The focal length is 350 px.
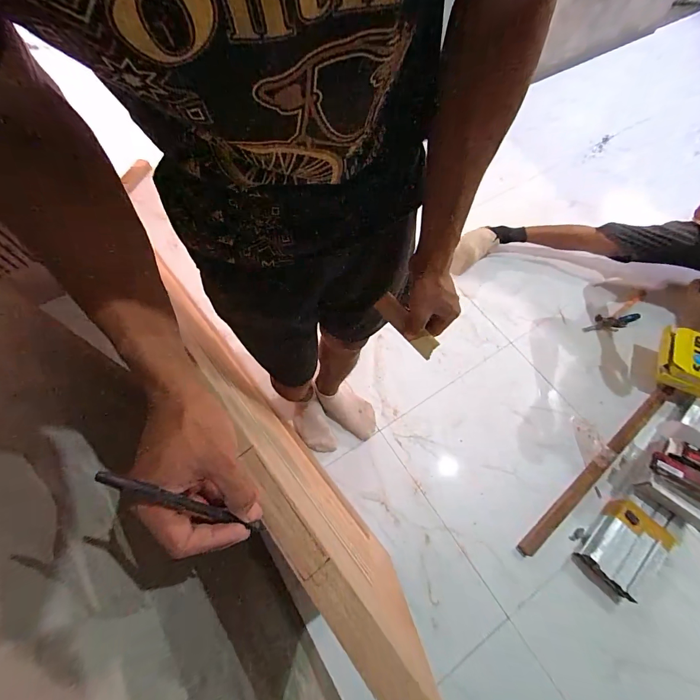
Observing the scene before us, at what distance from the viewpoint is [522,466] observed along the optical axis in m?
1.09

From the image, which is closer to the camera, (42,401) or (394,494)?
(42,401)

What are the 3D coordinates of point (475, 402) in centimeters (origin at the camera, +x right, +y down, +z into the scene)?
(42.9, 18.0, 120.2)

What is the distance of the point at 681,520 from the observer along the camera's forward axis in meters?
0.92

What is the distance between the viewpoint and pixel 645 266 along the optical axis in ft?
4.14

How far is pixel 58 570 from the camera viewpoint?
1.002ft

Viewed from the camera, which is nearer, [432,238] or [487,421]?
[432,238]

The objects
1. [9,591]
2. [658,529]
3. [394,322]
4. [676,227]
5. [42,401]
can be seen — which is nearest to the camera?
[9,591]

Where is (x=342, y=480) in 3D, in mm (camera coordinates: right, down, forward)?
(-23, 399, 1071)

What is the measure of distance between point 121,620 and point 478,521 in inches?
36.86

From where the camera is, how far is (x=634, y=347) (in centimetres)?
118.5

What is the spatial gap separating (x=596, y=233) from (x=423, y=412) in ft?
3.07

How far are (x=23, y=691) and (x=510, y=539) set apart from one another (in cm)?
106.5

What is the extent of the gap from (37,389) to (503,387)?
47.84 inches

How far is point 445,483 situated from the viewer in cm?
106.2

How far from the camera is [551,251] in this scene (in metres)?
1.39

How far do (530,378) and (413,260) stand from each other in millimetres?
929

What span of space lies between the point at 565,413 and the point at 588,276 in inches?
23.26

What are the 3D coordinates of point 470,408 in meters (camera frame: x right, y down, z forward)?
(0.409, 0.198, 1.191)

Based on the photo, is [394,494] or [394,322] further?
[394,494]

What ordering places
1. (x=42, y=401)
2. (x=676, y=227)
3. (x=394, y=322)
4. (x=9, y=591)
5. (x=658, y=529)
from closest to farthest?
(x=9, y=591)
(x=42, y=401)
(x=394, y=322)
(x=658, y=529)
(x=676, y=227)

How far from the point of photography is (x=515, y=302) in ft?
4.36

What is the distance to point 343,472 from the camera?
3.557 ft
